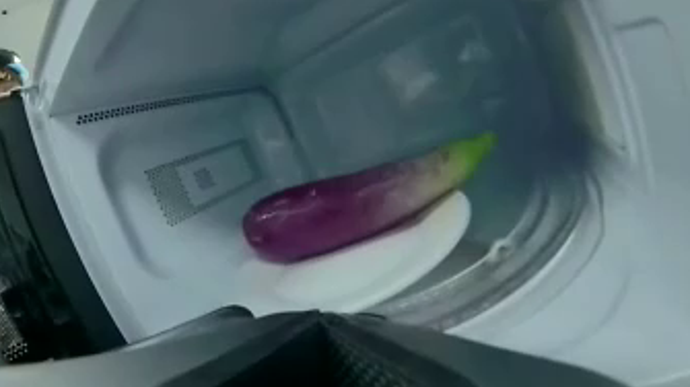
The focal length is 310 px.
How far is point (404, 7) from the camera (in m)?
0.275
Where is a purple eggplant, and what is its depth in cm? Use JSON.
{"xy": [324, 215], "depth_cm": 16.8}
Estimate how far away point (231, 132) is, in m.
0.328
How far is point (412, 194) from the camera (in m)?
0.159
